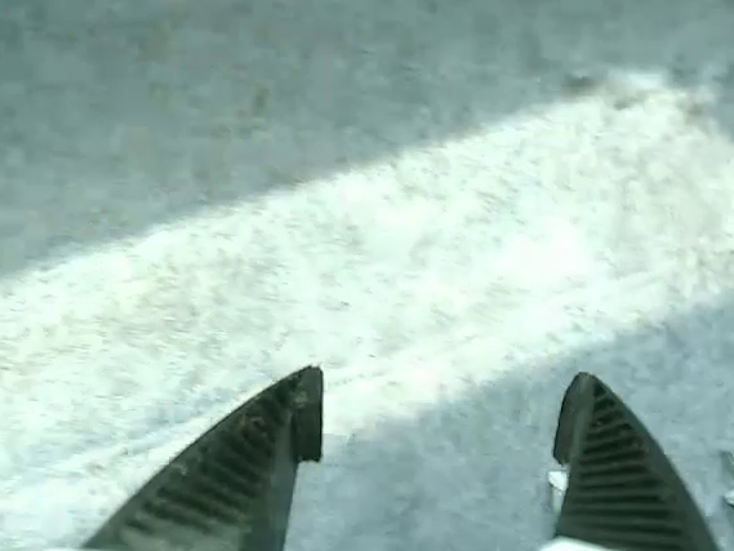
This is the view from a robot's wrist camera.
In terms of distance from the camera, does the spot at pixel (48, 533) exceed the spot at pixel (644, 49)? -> no
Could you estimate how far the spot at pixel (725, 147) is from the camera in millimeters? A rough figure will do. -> ~231 millimetres
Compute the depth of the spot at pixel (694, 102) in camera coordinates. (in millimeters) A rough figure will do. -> ~229 millimetres
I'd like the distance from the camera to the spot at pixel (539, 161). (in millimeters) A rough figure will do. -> ~220 millimetres
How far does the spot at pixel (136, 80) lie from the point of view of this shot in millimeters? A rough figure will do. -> ~201 millimetres
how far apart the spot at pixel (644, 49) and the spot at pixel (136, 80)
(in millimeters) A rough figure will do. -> ~191 millimetres
